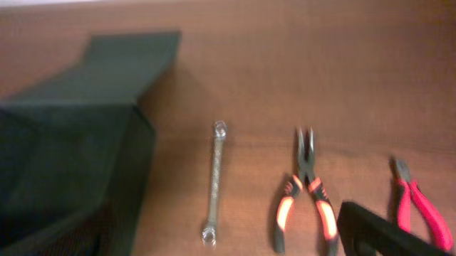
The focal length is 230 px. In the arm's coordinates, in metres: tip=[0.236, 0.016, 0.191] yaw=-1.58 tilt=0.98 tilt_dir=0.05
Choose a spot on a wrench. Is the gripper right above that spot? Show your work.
Wrench: pixel (209, 231)
Where the gripper would land: (241, 247)
Gap right in the image ≈ -0.037 m
Gap up in the image ≈ 0.017 m
Image right, in the arm's axes = (cos(yaw), sin(yaw)) = (cos(-1.58), sin(-1.58)) = (-0.009, -1.000)
Image up, in the arm's axes = (-sin(yaw), cos(yaw)) = (1.000, -0.009)
Move = gap right × image right + gap up × image up = -0.037 × (-0.009, -1.000) + 0.017 × (1.000, -0.009) = (0.017, 0.037) m
Goal = tip + move = (0.236, 0.016) + (0.017, 0.037) = (0.253, 0.053) m
Distance to move = √(0.017² + 0.037²) = 0.041 m
Lined up (within 0.02 m)? 0.041 ≥ 0.02, so no
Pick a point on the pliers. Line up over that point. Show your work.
Pliers: pixel (306, 178)
Where the gripper would land: (241, 247)
Gap right in the image ≈ 0.085 m
Gap up in the image ≈ 0.079 m
Image right, in the arm's axes = (cos(yaw), sin(yaw)) = (cos(-1.58), sin(-1.58)) = (-0.009, -1.000)
Image up, in the arm's axes = (-sin(yaw), cos(yaw)) = (1.000, -0.009)
Move = gap right × image right + gap up × image up = 0.085 × (-0.009, -1.000) + 0.079 × (1.000, -0.009) = (0.078, -0.086) m
Goal = tip + move = (0.236, 0.016) + (0.078, -0.086) = (0.314, -0.070) m
Distance to move = √(0.078² + (-0.086)²) = 0.116 m
Lined up before the move (within 0.02 m)? 0.116 ≥ 0.02, so no
